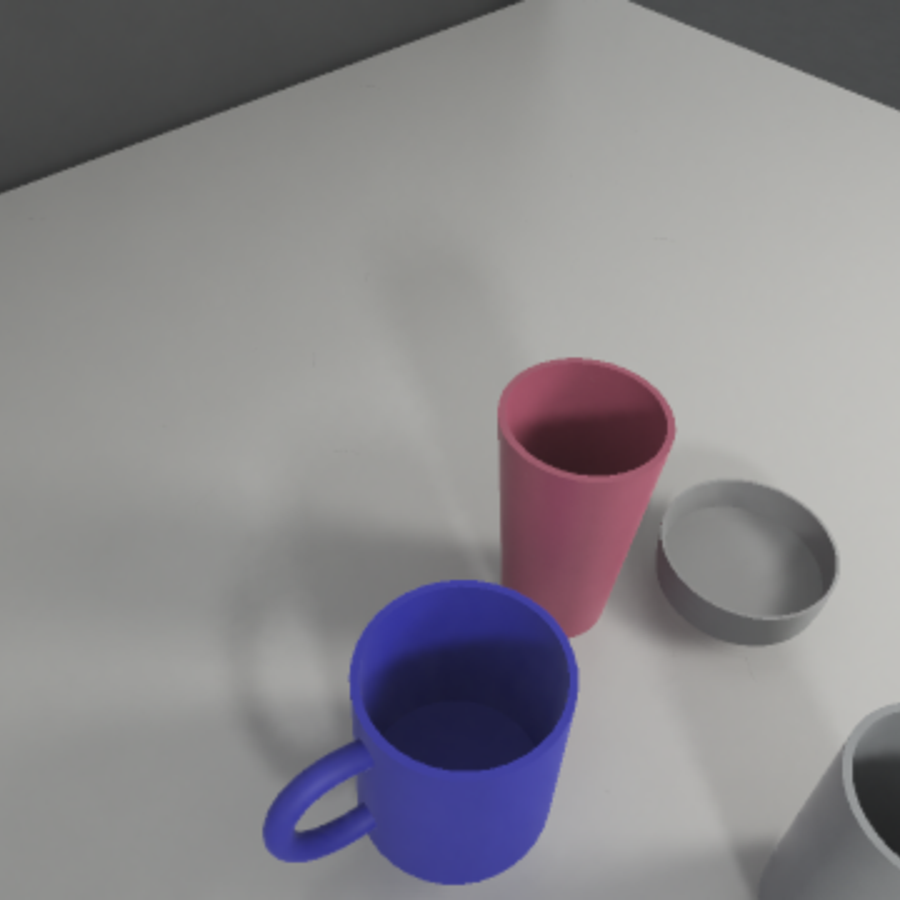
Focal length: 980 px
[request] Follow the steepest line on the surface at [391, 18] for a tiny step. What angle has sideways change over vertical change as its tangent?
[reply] About 0 deg.
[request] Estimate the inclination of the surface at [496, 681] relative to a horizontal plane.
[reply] About 90 deg.
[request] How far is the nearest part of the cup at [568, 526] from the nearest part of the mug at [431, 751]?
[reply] About 1.3 in.
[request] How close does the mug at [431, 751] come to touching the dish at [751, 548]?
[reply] About 3.5 in.
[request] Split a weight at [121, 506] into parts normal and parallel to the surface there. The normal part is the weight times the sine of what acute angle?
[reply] About 90 deg.
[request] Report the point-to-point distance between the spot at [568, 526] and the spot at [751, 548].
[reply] About 5.5 in.
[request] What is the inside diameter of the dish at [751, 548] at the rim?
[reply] About 3.1 in.
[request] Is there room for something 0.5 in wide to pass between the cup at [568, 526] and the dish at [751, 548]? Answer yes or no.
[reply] Yes.
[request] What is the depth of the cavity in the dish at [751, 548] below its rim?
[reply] About 0.7 in.
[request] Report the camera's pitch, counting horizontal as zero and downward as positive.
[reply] About 46 deg.
